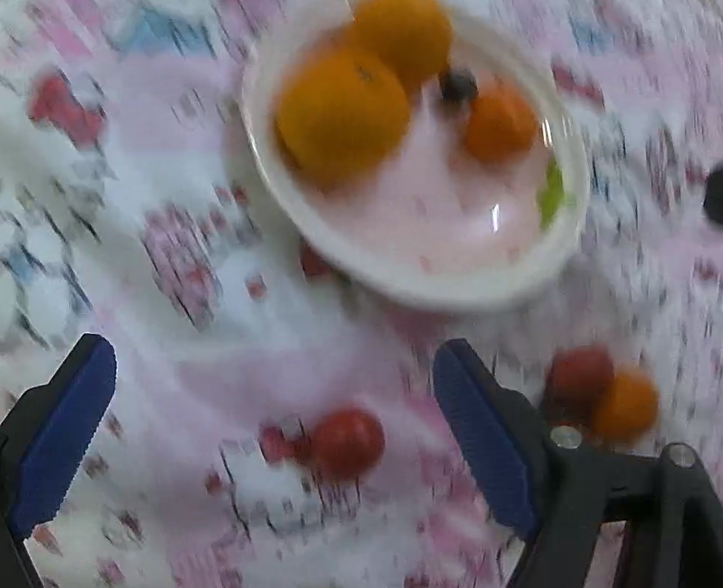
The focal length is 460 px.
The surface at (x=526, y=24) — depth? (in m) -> 0.283 m
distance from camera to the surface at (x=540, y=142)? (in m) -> 0.257 m
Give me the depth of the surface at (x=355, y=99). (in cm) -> 18.1 cm
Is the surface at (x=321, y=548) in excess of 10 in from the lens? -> no
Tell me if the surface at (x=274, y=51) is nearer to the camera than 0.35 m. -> yes
